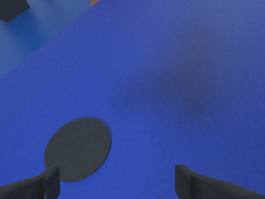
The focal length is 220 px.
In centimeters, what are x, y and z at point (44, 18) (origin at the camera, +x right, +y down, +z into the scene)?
(-99.6, -90.0, 244.3)

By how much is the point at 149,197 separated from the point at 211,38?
265mm

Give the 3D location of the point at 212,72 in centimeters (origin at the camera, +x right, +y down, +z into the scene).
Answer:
(10.9, -3.6, 31.0)

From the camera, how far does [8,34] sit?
2411 mm

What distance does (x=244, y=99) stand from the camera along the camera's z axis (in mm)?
268

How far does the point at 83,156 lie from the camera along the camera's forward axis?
0.851 ft

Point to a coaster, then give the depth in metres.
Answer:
(78, 149), 0.269 metres

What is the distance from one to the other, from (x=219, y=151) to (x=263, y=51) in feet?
0.554

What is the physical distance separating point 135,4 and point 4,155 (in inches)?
16.02

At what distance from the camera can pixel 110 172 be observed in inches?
9.52

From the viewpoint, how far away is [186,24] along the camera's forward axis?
40.2cm

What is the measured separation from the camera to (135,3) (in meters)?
0.513

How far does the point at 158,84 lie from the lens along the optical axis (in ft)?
1.045

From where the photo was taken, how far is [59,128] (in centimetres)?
30.6

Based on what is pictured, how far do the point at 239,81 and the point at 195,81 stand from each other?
52 mm
